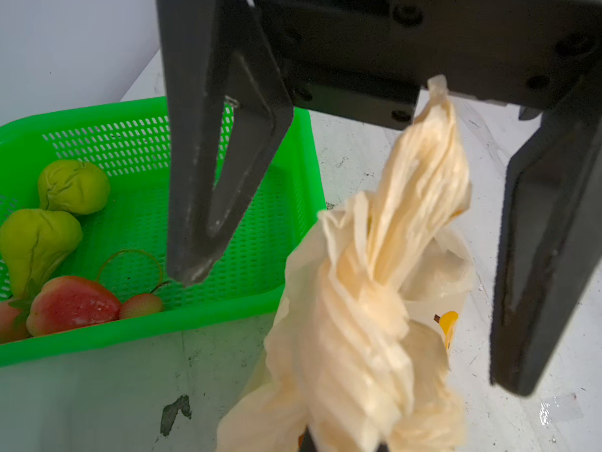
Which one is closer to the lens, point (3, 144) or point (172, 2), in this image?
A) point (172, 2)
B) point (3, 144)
A) point (172, 2)
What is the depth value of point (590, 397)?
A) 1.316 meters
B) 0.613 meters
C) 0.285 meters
C) 0.285 meters
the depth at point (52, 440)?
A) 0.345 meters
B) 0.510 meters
A) 0.345 meters
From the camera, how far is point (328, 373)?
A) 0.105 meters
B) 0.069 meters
B) 0.069 meters
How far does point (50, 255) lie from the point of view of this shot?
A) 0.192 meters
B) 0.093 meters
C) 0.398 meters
C) 0.398 meters
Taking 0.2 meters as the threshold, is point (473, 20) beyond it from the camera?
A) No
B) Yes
A) No
